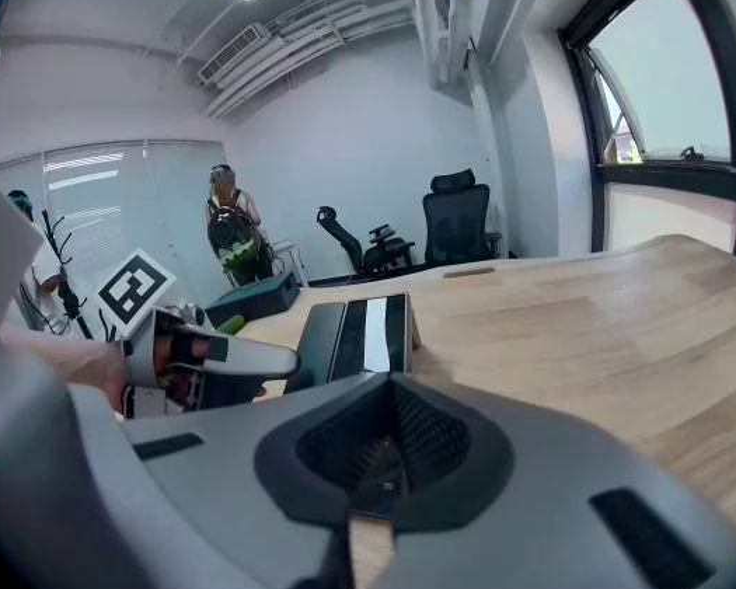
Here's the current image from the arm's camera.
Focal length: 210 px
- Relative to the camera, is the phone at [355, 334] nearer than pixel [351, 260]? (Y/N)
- Y
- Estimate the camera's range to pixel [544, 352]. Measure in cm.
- 19 centimetres
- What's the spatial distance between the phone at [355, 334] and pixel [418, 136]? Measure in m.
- 2.28 metres
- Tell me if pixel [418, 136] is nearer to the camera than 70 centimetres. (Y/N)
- N
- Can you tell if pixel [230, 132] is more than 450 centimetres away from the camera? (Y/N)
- N
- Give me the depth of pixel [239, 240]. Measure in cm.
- 130 centimetres
